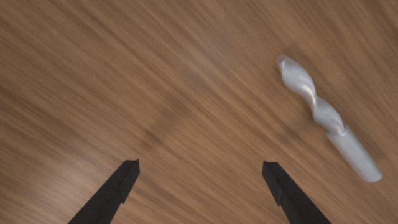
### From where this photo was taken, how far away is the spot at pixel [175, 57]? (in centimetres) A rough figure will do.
9 cm

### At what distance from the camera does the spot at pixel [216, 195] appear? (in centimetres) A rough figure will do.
12 cm

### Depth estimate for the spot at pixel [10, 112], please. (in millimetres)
95 mm

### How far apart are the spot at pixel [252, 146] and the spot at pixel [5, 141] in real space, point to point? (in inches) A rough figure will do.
5 in

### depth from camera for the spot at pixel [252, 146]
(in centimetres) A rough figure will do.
11 cm

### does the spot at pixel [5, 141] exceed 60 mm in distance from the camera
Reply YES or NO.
YES

